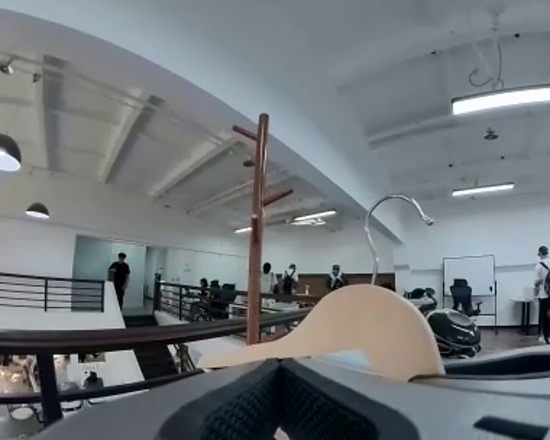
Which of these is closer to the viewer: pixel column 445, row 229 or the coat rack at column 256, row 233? The coat rack at column 256, row 233.
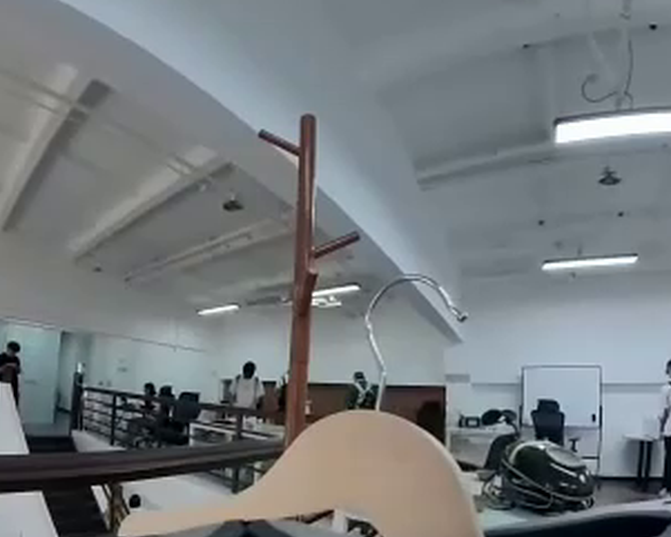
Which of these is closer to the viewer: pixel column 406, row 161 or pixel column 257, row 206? Pixel column 406, row 161.
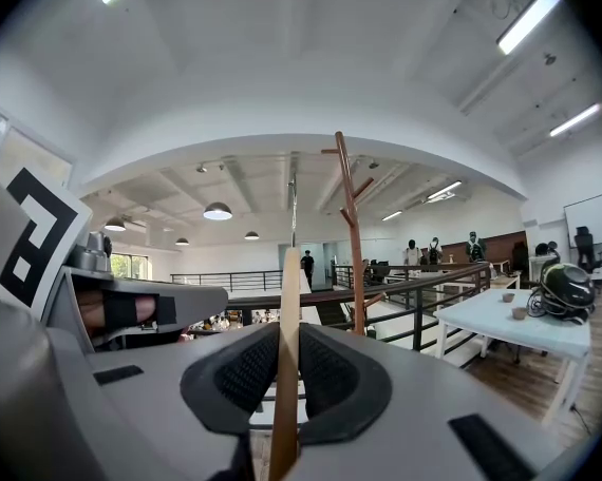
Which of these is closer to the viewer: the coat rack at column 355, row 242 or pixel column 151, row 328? Pixel column 151, row 328.
